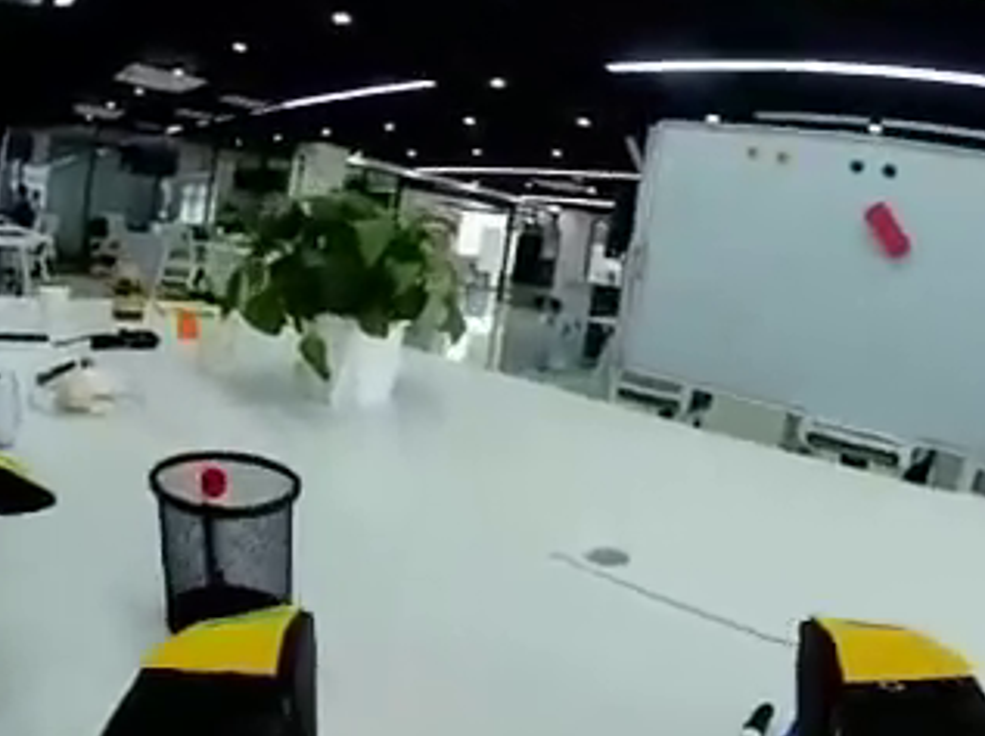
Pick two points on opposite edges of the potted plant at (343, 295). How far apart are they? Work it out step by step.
Real size ≈ 22.9 cm
Endpoints: (299, 351), (408, 216)
Apparent size = sqrt((408 - 299)^2 + (351 - 216)^2) = 174 px
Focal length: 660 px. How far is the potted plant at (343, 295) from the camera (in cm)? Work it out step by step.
Distance from the camera = focal length * real size / apparent size = 660 * 22.9 / 174 = 86.9 cm
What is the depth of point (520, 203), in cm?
497.0
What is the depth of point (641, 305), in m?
1.510
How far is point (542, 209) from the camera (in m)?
4.924
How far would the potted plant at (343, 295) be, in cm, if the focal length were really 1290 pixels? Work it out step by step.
Distance from the camera = focal length * real size / apparent size = 1290 * 22.9 / 174 = 169.8 cm
